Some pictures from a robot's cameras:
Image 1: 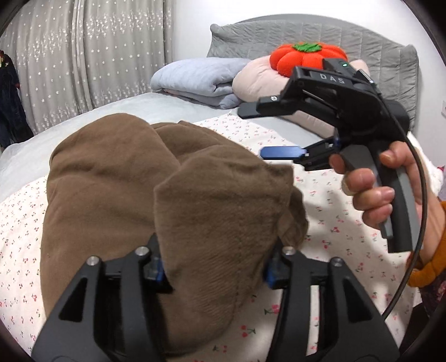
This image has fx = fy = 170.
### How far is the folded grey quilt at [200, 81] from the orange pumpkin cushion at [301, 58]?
roughly 0.471 metres

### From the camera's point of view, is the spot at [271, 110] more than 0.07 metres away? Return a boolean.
true

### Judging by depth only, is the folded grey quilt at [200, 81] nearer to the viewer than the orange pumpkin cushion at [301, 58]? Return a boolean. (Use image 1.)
false

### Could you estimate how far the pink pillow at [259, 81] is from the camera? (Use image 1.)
roughly 0.630 metres

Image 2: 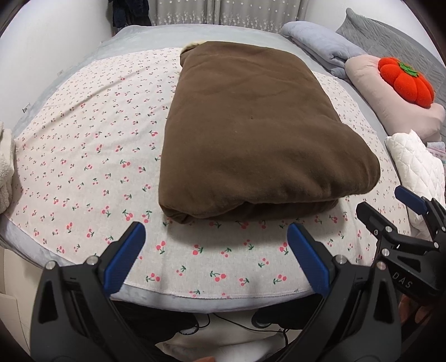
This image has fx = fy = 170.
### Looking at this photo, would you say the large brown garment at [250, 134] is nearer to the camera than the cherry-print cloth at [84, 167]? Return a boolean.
true

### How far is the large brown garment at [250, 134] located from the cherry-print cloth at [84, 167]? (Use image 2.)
roughly 0.279 metres

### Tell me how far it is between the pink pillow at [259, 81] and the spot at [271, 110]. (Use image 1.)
roughly 0.630 metres

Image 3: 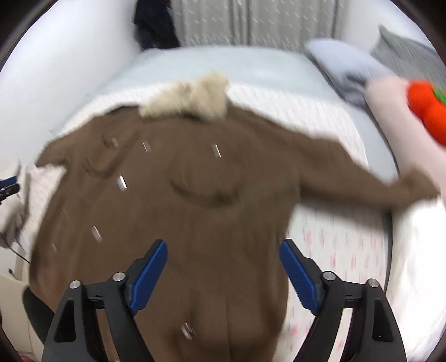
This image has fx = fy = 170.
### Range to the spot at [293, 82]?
roughly 0.574 metres

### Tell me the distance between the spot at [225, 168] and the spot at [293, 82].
roughly 0.586 metres

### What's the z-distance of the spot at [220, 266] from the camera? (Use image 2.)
roughly 0.180 metres

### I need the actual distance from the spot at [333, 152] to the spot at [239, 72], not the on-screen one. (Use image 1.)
roughly 0.725 metres

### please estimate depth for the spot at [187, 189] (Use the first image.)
roughly 0.078 metres

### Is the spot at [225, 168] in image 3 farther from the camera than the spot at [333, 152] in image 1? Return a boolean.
true

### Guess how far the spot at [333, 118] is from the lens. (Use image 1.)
roughly 0.116 metres

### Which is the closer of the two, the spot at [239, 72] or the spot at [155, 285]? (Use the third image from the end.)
the spot at [155, 285]

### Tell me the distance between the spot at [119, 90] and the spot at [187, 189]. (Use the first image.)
roughly 2.293 metres

